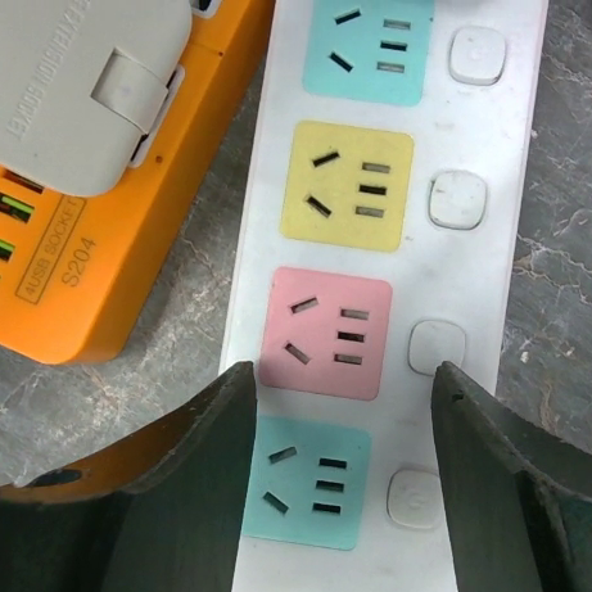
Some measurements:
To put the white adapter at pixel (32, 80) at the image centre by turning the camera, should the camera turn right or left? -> Left.
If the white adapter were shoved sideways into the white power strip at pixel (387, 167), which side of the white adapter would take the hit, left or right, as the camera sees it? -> Right.
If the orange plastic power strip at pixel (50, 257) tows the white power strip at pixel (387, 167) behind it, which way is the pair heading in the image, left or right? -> Left.
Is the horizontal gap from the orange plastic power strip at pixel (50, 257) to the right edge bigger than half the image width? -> Yes.
